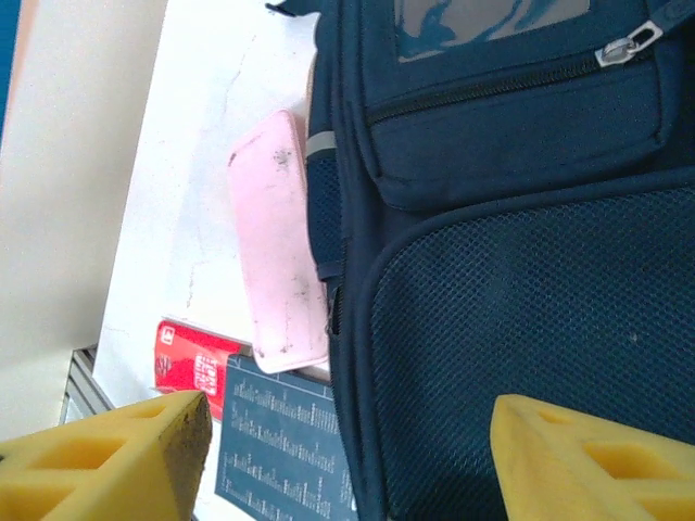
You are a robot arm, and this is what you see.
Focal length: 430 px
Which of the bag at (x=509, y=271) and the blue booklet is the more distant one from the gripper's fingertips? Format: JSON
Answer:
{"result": "blue booklet"}
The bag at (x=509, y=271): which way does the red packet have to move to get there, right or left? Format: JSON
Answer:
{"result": "right"}
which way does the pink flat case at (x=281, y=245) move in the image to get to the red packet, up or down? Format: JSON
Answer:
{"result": "down"}
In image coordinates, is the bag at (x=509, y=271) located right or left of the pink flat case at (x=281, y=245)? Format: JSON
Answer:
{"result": "right"}
